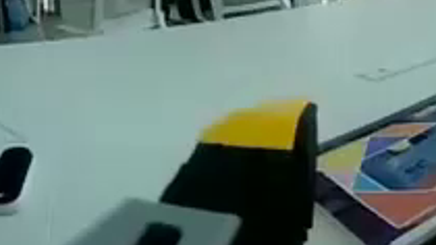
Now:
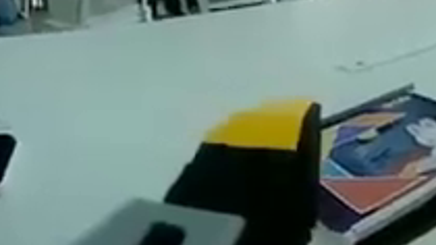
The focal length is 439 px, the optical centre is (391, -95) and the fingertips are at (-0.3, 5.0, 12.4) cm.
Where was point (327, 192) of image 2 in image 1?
[360, 205]
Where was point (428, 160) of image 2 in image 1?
out of view
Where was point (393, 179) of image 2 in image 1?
[429, 192]
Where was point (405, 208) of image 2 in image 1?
out of view
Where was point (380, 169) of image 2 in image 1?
[416, 181]
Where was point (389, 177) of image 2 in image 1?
[425, 190]
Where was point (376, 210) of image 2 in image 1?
[415, 225]
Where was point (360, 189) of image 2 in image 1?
[395, 203]
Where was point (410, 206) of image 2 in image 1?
out of view
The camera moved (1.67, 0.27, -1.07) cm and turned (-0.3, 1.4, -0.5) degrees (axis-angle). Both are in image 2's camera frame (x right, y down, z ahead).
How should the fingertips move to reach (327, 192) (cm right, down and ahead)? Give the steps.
Match in image 1: (360, 205)
Lens distortion: too large to triangulate
Estimated depth ≈ 29.0 cm
Right of the camera ≈ -5.1 cm
Down from the camera ≈ 22.6 cm
From the fingertips = (right, down, depth) - fingertips = (-5.1, 22.6, 29.0) - (-0.3, 5.0, 12.4) = (-4.8, 17.6, 16.6) cm
Between the fingers? no
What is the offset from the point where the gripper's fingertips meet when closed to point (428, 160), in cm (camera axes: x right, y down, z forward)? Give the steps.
Match in image 1: out of view, so can't triangulate
Estimated depth ≈ 32.7 cm
Right of the camera ≈ 3.2 cm
Down from the camera ≈ 21.7 cm
From the fingertips = (right, down, depth) - fingertips = (3.2, 21.7, 32.7) - (-0.3, 5.0, 12.4) = (3.5, 16.7, 20.3) cm
Between the fingers? no
